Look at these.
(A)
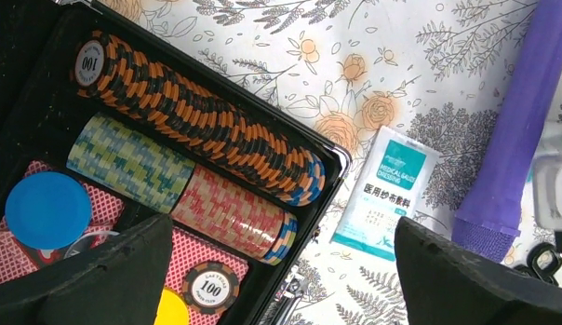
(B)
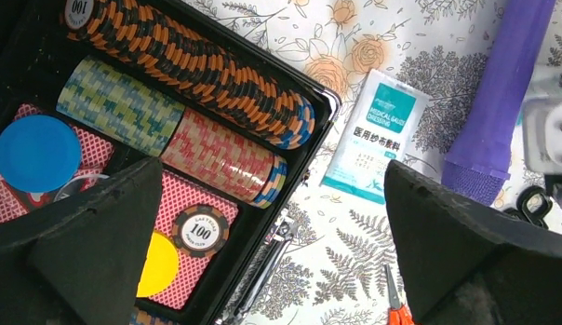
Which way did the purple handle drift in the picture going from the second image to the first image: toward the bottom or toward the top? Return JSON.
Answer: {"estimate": "toward the bottom"}
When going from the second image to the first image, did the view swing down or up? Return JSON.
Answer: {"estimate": "up"}
